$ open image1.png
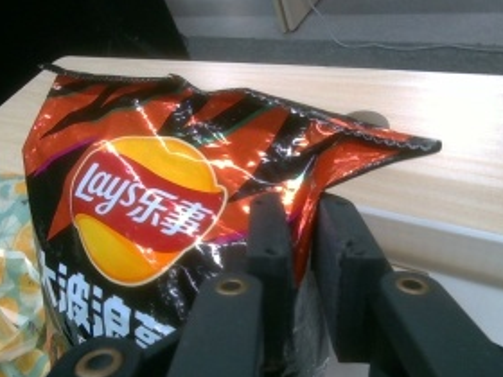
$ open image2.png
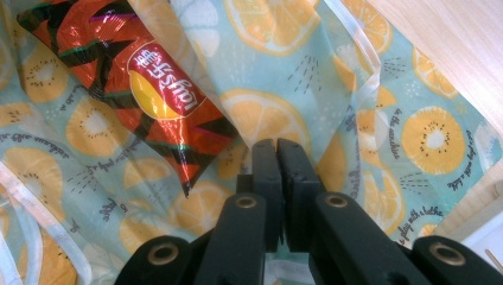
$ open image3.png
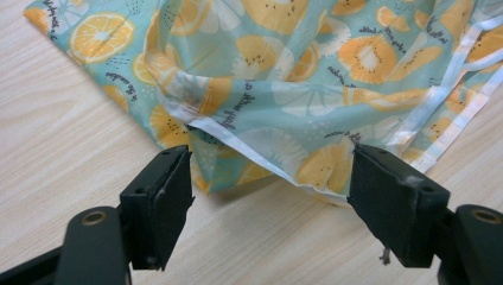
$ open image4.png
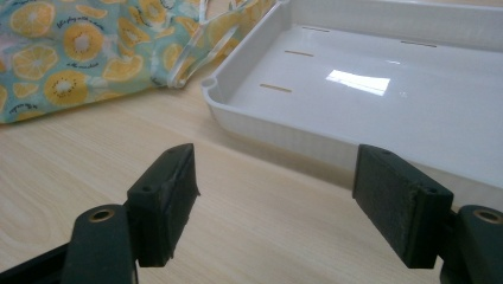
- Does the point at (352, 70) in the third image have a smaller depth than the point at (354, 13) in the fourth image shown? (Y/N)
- Y.
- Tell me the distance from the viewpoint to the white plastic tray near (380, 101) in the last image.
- Approximately 24.0 cm.
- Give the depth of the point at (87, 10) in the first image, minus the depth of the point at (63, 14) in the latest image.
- 115.4 cm.
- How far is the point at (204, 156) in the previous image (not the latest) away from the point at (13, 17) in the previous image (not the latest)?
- Approximately 22.8 cm.
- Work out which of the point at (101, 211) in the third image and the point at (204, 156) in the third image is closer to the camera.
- The point at (101, 211) in the third image.
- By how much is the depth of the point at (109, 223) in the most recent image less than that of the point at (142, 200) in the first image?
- 6.9 cm.
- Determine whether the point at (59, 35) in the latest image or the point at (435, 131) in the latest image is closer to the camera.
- The point at (435, 131) in the latest image.
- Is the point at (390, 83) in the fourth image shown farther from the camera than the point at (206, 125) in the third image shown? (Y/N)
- Y.
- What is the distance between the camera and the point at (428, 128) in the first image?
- Approximately 31.3 cm.
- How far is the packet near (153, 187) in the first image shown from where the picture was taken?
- Approximately 13.2 cm.
